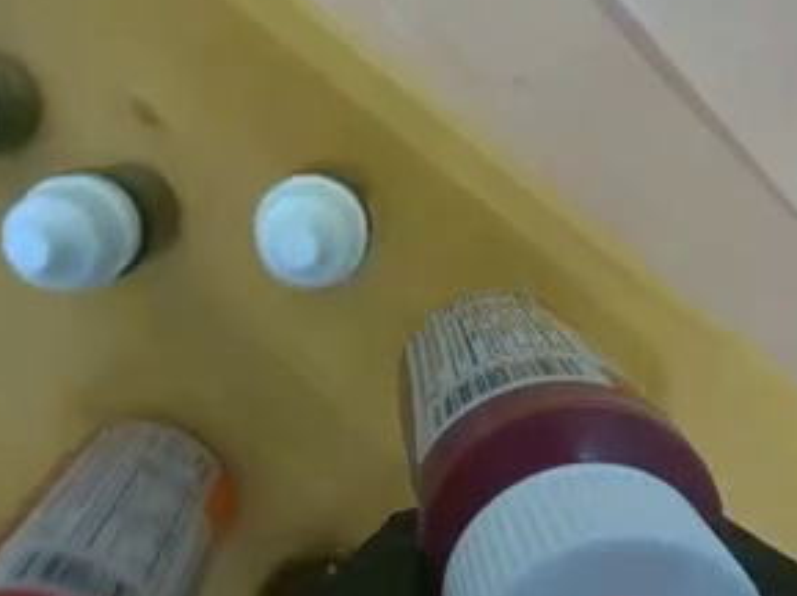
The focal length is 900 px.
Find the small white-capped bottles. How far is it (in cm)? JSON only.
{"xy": [73, 227], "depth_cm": 13.3}
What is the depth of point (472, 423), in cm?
10.2
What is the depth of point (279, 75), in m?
0.167
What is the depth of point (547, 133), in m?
0.174
